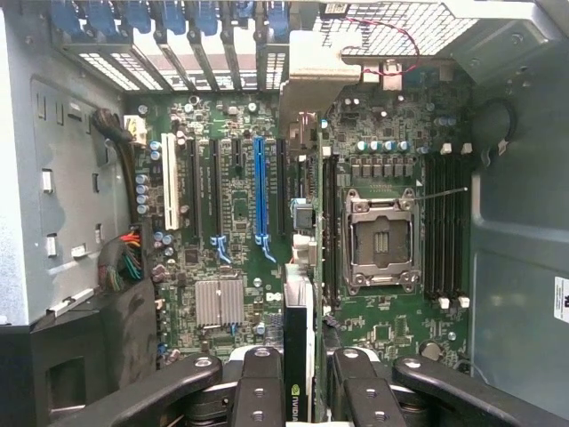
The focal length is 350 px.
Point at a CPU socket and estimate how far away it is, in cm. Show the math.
Position in the image: (378, 233)
Endpoints: (379, 198), (381, 286)
Apparent span = sqrt((381 - 379)**2 + (286 - 198)**2) = 88 px
True span ~ 8.5 cm
Depth = focal length * true span / apparent span = 350 * 8.5 / 88 = 33.8 cm
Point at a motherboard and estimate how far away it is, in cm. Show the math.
Position in the image: (236, 200)
Endpoints: (147, 217), (468, 217)
Apparent span = 468 - 147 = 321 px
True span ~ 31.0 cm
Depth = focal length * true span / apparent span = 350 * 31.0 / 321 = 33.8 cm
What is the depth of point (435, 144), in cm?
33.6
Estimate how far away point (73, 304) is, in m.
0.22
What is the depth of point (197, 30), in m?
0.21
